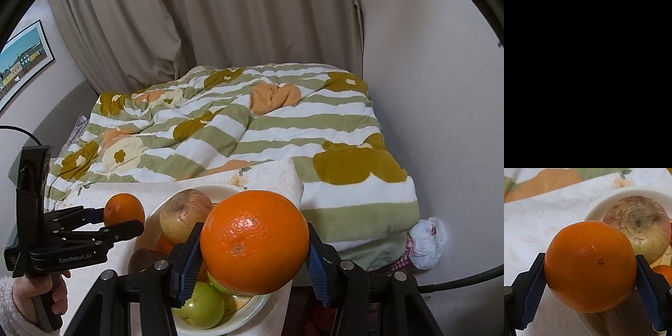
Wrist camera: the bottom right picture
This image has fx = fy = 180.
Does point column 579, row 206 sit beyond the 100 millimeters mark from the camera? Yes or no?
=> yes
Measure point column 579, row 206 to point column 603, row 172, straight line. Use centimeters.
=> I get 24.2 centimeters.
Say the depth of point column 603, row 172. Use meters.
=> I'd estimate 0.411 meters.
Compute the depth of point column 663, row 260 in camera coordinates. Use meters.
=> The camera is 0.211 meters from point column 663, row 260.
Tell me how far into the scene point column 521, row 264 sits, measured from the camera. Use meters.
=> Approximately 0.187 meters.
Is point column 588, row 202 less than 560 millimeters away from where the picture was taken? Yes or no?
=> yes
